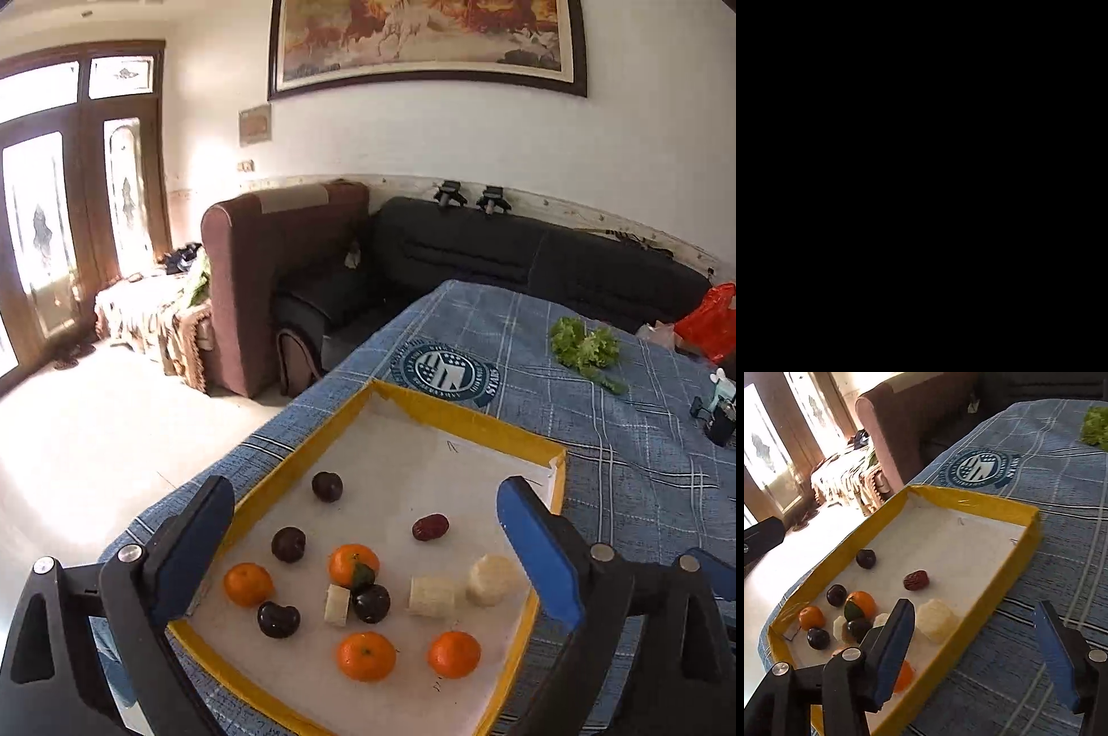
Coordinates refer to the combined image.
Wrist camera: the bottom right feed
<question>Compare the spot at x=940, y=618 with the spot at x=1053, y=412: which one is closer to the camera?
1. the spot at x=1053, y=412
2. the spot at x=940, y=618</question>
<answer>2. the spot at x=940, y=618</answer>
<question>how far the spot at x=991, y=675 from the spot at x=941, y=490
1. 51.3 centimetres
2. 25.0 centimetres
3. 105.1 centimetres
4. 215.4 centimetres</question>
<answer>2. 25.0 centimetres</answer>
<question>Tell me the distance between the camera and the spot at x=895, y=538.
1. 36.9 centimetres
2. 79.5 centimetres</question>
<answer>1. 36.9 centimetres</answer>
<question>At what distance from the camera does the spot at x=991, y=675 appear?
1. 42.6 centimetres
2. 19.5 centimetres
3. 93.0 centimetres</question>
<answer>2. 19.5 centimetres</answer>
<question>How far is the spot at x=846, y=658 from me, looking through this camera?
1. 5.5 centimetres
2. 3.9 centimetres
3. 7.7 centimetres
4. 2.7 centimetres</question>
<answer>3. 7.7 centimetres</answer>
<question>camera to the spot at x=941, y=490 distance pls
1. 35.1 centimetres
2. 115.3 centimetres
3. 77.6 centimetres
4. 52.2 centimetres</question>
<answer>1. 35.1 centimetres</answer>
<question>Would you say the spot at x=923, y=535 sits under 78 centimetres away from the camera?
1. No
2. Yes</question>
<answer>2. Yes</answer>
